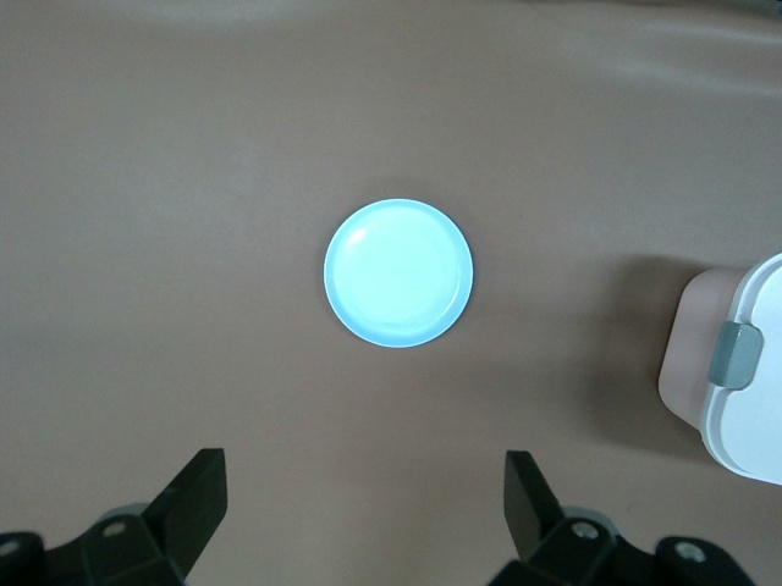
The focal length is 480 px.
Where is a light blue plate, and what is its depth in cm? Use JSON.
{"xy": [397, 269], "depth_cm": 60.4}
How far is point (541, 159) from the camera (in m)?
0.596
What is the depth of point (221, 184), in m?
0.599
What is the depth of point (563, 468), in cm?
63.6
